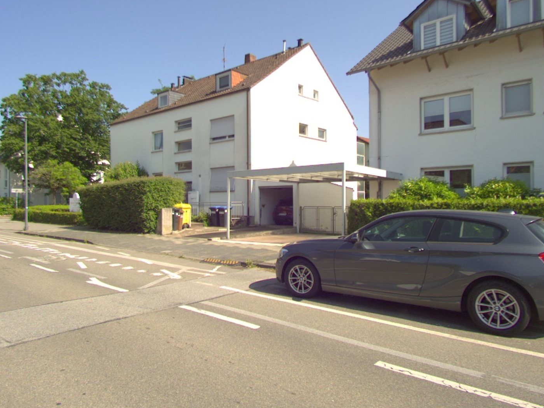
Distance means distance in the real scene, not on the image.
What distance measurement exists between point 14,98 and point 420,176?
39384 millimetres

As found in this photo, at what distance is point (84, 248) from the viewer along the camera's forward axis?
10.7 metres

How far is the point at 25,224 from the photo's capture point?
784 inches

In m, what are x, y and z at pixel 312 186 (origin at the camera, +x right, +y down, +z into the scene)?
(2.11, -0.92, 20.94)

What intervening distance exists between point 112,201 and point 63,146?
992 inches

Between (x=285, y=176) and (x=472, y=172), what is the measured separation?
8731mm

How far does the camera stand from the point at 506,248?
4570mm

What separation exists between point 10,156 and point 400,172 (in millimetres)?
37067

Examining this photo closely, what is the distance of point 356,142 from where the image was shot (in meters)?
31.7

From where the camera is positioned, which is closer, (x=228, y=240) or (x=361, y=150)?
(x=228, y=240)

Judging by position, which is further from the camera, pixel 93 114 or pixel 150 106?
pixel 93 114

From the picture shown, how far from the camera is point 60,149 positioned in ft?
123

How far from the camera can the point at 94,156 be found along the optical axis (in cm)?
4456

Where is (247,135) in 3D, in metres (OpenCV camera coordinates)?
(-1.43, -3.70, 21.65)

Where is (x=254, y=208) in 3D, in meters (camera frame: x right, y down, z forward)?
(-1.00, 0.27, 21.68)

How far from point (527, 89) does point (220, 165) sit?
15.1m

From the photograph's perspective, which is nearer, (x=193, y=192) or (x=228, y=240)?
(x=228, y=240)

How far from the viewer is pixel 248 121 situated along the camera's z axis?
2149 centimetres

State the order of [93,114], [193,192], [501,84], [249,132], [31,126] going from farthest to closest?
[93,114], [31,126], [193,192], [249,132], [501,84]

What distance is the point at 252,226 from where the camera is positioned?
17960mm

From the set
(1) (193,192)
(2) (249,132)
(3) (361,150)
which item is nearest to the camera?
(2) (249,132)

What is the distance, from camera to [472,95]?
14743 mm

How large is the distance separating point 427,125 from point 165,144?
56.8ft
